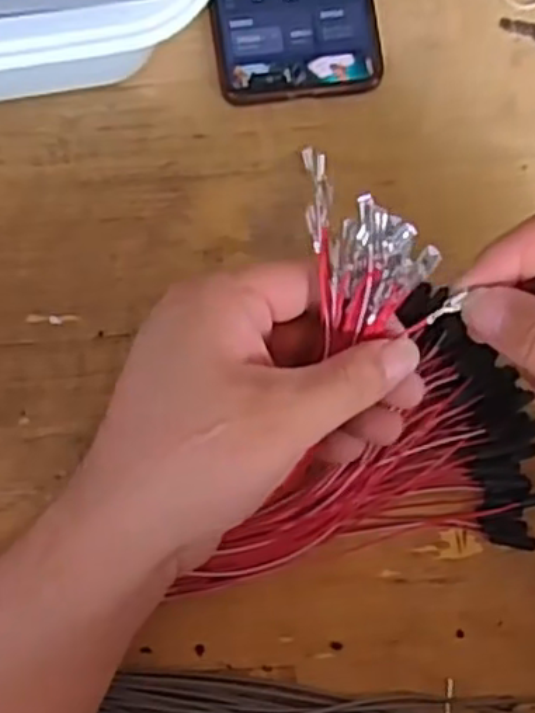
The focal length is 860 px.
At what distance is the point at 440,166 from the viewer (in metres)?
0.435

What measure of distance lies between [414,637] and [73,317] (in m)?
0.213

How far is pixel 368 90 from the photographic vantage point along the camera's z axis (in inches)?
17.25

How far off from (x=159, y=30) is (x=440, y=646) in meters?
0.281

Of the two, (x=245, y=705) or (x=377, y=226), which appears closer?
(x=377, y=226)

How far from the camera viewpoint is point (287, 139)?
16.96 inches

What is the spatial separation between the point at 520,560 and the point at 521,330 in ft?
0.440

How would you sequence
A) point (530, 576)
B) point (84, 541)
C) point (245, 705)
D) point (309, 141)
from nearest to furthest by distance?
1. point (84, 541)
2. point (245, 705)
3. point (530, 576)
4. point (309, 141)

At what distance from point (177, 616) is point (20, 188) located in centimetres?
21.0

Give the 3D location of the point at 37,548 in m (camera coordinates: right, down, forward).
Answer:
(-0.077, 0.064, 0.280)

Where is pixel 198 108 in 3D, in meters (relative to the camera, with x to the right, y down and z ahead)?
(-0.033, -0.114, 0.433)

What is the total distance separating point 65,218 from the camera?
1.350ft

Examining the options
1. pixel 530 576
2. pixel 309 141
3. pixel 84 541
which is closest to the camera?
pixel 84 541

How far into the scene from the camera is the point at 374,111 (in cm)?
43.5

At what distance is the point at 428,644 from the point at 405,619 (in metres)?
0.016

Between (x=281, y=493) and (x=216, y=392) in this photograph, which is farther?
(x=281, y=493)

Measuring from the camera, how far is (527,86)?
44.7cm

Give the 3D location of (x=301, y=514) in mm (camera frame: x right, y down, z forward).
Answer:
(15, 69, 370)

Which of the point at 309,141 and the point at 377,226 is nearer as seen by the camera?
the point at 377,226

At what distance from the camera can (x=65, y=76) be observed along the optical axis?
1.416 feet

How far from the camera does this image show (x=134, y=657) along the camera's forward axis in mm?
360

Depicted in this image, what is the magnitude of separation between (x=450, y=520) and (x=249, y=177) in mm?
186

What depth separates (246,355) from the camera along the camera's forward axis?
0.303 meters
